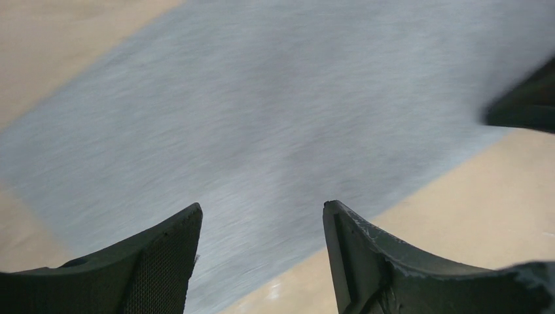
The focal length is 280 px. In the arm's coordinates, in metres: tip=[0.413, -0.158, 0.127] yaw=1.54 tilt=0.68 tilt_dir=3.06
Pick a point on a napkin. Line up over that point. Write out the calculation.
Napkin: at (262, 111)
Spot straight below the gripper: (267, 169)
Offset right in the picture ≈ -0.005 m
Offset up in the picture ≈ 0.052 m
Picture right, in the arm's axes = (cos(yaw), sin(yaw)) = (cos(1.54), sin(1.54)) = (0.031, 1.000)
Picture up, in the arm's axes = (-sin(yaw), cos(yaw)) = (-1.000, 0.031)
Move = offset right × picture right + offset up × picture up = -0.005 × (0.031, 1.000) + 0.052 × (-1.000, 0.031) = (-0.052, -0.003) m
Goal = tip + move = (0.413, -0.158) + (-0.052, -0.003) = (0.361, -0.161) m
Distance to move = √((-0.052)² + (-0.003)²) = 0.052 m
Lined up before the move (within 0.02 m)? 0.052 ≥ 0.02, so no
